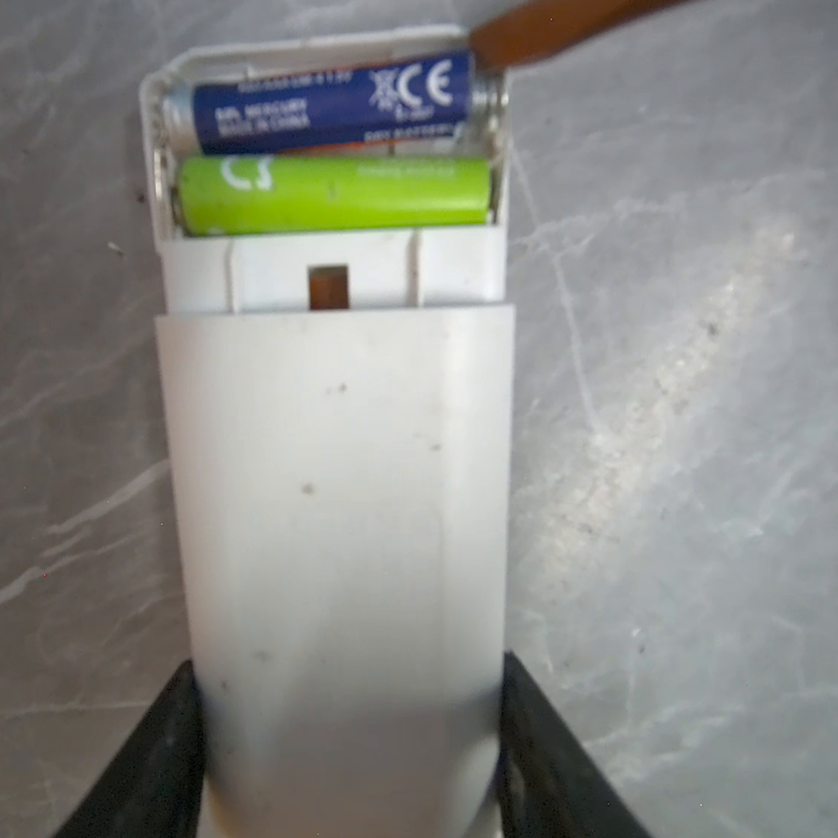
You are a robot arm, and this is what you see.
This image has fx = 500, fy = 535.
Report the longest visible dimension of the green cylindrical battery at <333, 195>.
43 mm.

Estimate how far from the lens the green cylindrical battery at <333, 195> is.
68 mm.

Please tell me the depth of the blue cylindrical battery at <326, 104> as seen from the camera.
68 mm.

